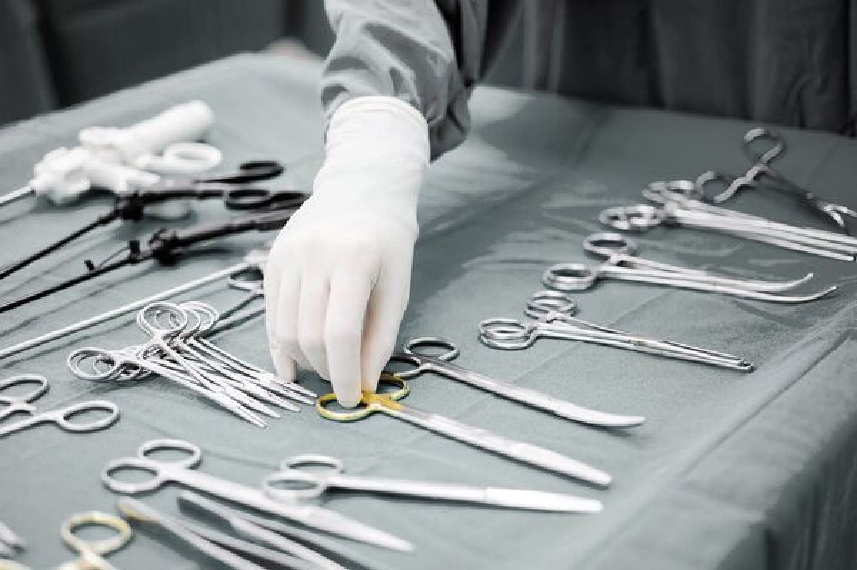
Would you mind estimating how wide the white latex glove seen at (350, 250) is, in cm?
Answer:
I'd estimate 8.3 cm.
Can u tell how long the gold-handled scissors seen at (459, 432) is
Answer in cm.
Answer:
around 17.0 cm
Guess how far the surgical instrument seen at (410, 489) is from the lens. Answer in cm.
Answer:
Approximately 84.7 cm.
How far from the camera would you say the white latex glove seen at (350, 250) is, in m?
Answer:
Maybe 0.953 m.
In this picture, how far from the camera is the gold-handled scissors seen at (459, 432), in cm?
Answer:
The gold-handled scissors seen at (459, 432) sits about 90.0 cm away.
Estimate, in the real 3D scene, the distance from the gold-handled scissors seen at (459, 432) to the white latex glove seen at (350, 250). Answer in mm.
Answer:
Looks like 135 mm.
